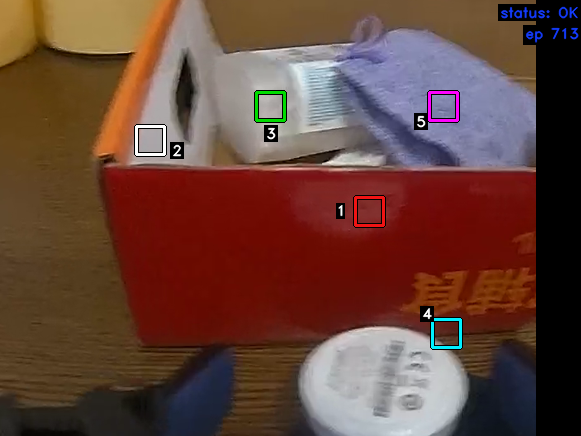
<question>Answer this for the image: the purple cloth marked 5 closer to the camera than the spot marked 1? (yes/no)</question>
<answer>no</answer>
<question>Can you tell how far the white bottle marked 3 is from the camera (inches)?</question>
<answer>roughly 10.1 inches</answer>
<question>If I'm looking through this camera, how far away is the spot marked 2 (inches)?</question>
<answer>roughly 7.7 inches</answer>
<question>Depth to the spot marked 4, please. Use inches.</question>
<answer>roughly 7.9 inches</answer>
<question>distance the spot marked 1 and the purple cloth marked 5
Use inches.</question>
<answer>roughly 4.7 inches</answer>
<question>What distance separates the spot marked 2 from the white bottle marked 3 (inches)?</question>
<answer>roughly 3.0 inches</answer>
